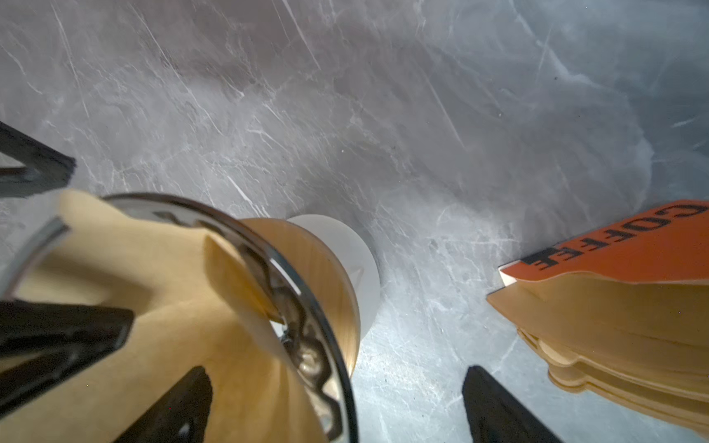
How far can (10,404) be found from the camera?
0.07m

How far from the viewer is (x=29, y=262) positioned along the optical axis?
6.9 cm

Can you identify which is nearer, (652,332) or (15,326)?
(15,326)

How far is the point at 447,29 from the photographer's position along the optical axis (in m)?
0.21

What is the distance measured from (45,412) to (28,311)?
42 millimetres

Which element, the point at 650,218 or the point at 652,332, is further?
the point at 650,218

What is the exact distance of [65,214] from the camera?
2.44 inches

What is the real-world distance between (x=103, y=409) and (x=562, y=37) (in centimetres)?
30.4

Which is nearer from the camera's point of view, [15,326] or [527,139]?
[15,326]

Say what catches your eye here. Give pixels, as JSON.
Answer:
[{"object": "dripper", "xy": [323, 325]}]

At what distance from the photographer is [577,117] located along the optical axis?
19.5cm

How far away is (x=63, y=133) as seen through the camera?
0.27 metres

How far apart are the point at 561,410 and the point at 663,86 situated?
211mm

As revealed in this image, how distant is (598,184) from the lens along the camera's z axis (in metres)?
0.19

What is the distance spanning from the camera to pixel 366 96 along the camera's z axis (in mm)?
217

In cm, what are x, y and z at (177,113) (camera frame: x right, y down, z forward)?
(-16.2, -9.2, 24.5)

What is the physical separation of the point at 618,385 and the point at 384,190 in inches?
6.49

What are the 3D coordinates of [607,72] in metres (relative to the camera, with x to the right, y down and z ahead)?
(0.166, -0.091, 0.192)
